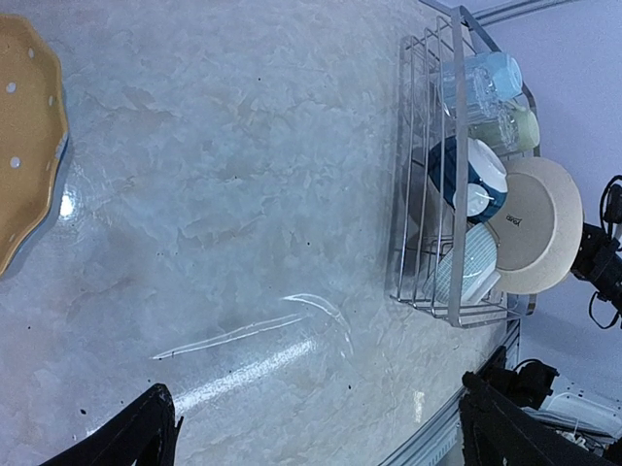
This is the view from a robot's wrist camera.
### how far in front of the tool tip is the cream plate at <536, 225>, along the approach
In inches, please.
Estimated 11.0 inches.

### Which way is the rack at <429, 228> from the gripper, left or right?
Going by the photo, right.

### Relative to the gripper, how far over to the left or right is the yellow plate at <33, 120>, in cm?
For the yellow plate at <33, 120>: 18.2 centimeters to the left.

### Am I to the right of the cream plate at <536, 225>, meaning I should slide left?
no

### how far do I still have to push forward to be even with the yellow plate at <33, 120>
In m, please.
0.117 meters forward.

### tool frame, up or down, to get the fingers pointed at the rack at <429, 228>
In the gripper's own frame, the vertical direction toward the rack at <429, 228> is down.

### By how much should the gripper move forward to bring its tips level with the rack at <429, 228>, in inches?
14.0 inches forward.

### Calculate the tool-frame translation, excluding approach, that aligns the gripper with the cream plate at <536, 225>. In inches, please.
Aligning the claw with the cream plate at <536, 225> in the gripper's own frame takes 11.4 inches to the right and 2.7 inches down.

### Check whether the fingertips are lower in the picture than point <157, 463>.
No.

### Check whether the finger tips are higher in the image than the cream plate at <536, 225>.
No.

